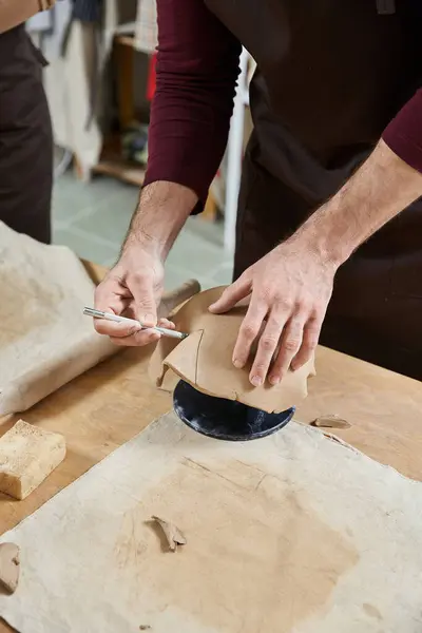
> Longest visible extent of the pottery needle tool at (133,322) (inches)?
5
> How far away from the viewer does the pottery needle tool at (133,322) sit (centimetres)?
135
